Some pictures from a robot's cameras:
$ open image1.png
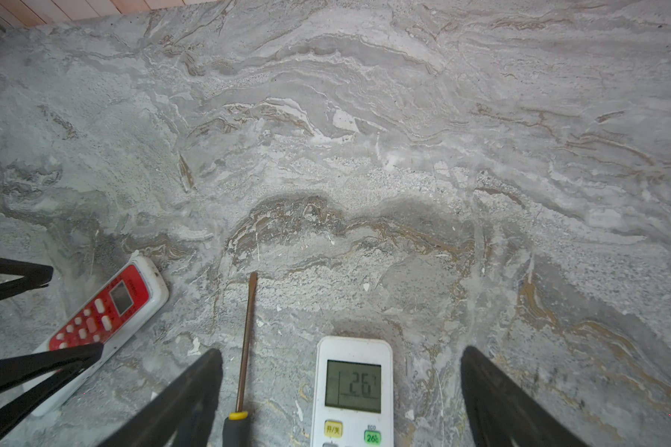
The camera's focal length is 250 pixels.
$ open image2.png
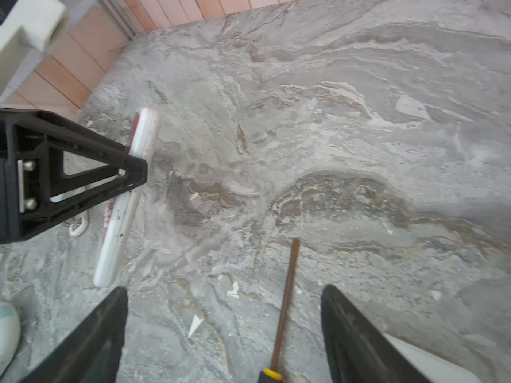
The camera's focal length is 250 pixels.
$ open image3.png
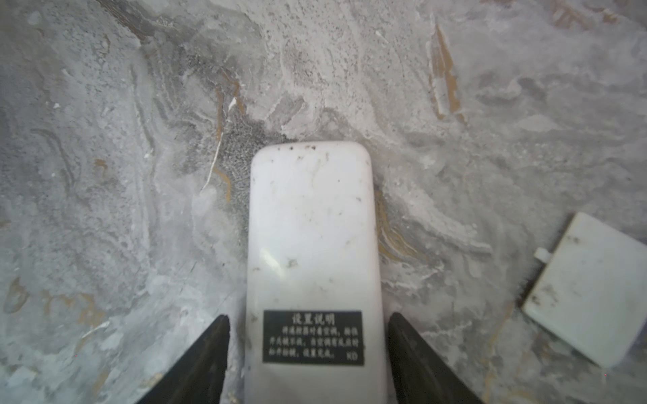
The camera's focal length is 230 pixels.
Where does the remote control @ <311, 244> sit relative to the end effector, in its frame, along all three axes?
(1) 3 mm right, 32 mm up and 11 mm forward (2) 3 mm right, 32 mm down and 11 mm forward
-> 1
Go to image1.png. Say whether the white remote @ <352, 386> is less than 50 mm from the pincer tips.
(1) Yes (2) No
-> 2
